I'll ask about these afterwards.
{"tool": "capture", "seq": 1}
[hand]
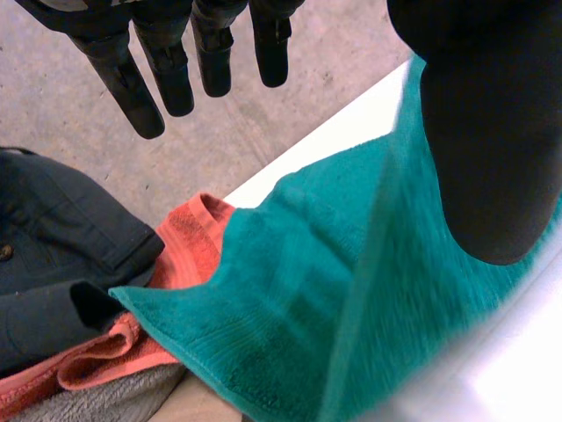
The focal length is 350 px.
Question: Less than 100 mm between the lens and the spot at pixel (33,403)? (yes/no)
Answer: no

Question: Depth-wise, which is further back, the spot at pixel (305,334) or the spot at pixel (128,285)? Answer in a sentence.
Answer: The spot at pixel (128,285) is deeper.

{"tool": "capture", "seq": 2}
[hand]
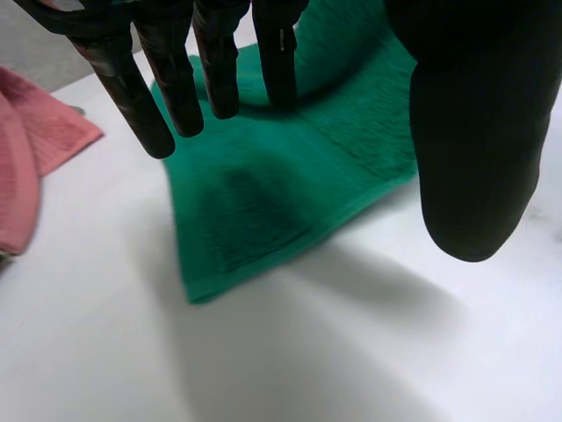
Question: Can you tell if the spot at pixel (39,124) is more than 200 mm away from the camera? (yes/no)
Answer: yes

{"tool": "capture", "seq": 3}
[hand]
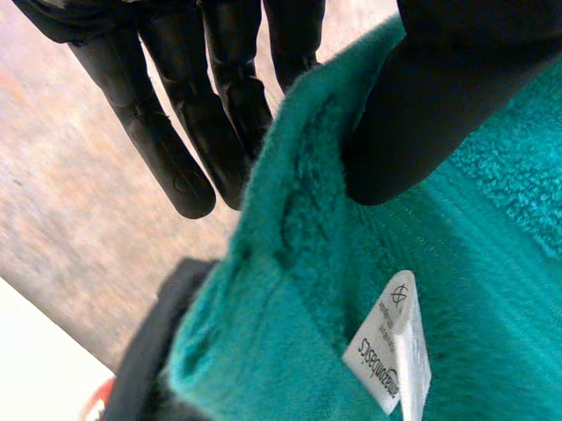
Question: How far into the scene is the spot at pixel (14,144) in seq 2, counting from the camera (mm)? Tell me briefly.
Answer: 301 mm from the camera.

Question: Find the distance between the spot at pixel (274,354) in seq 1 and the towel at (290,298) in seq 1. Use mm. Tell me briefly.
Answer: Around 57 mm.

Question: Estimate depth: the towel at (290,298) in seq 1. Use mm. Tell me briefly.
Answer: About 277 mm.

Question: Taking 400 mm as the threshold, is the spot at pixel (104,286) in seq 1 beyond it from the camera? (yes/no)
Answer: no

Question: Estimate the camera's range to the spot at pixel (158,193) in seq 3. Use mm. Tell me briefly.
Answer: Close to 647 mm.

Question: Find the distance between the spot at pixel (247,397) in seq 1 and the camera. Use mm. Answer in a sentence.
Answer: The depth is 198 mm.

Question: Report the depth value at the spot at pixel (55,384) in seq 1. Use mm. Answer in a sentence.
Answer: I'd estimate 202 mm.

